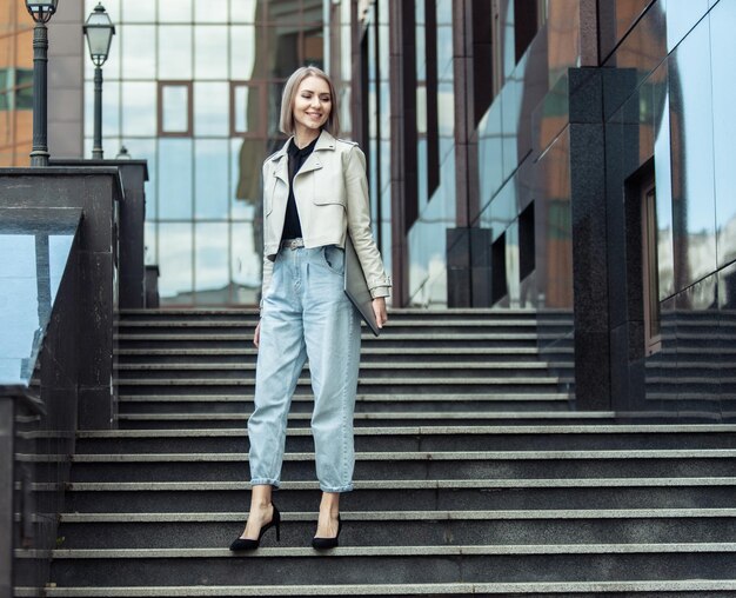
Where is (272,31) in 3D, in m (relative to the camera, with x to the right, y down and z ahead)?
(-2.60, -7.25, 46.94)

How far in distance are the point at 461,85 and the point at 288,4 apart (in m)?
25.0

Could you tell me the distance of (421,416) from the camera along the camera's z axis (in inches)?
426

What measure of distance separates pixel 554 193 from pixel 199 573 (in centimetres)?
719

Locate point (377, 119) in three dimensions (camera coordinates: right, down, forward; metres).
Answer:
(0.20, -3.59, 34.72)

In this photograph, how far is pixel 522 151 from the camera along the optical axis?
18062mm

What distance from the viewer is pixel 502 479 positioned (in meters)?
8.95

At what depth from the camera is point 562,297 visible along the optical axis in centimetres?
1395

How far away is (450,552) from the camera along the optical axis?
7953 mm

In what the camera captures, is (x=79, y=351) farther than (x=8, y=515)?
Yes

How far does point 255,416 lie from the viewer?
7.97 metres

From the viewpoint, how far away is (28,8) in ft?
40.1

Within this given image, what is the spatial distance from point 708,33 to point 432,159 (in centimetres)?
1613

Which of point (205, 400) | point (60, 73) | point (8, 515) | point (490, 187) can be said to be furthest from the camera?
point (60, 73)

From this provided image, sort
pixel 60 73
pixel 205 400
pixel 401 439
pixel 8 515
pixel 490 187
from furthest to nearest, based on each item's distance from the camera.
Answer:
pixel 60 73, pixel 490 187, pixel 205 400, pixel 401 439, pixel 8 515

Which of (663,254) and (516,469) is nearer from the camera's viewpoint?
(516,469)

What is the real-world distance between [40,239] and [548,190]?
6.32m

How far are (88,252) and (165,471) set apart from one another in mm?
1606

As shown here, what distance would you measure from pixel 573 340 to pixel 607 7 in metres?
2.69

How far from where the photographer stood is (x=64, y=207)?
10047 millimetres

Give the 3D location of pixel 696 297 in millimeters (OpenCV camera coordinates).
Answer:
(2120, -11, 11172)

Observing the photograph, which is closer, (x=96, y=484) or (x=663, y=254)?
(x=96, y=484)

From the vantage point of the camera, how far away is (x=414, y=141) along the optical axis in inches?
1168
